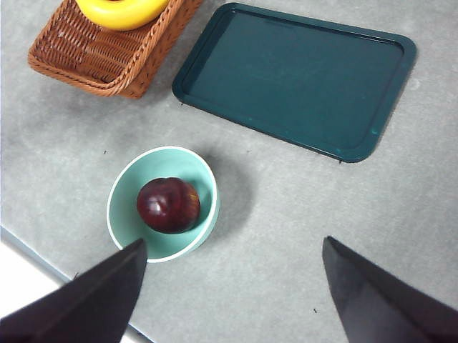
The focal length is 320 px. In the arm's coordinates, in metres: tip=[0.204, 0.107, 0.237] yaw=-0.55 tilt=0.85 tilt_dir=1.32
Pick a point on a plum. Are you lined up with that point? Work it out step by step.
Plum: pixel (168, 204)
Spot straight below the gripper: (304, 291)
Offset right in the picture ≈ -0.117 m
Offset up in the picture ≈ 0.076 m
Picture right, in the arm's axes = (cos(yaw), sin(yaw)) = (cos(-0.55), sin(-0.55)) = (0.853, -0.523)
Picture up, in the arm's axes = (-sin(yaw), cos(yaw)) = (0.523, 0.853)
Move = offset right × picture right + offset up × picture up = -0.117 × (0.853, -0.523) + 0.076 × (0.523, 0.853) = (-0.060, 0.126) m
New position = tip + move = (0.204, 0.107) + (-0.060, 0.126) = (0.144, 0.233) m
Length of the move = √((-0.060)² + 0.126²) = 0.140 m
Lined up (within 0.02 m)? 0.140 ≥ 0.02, so no
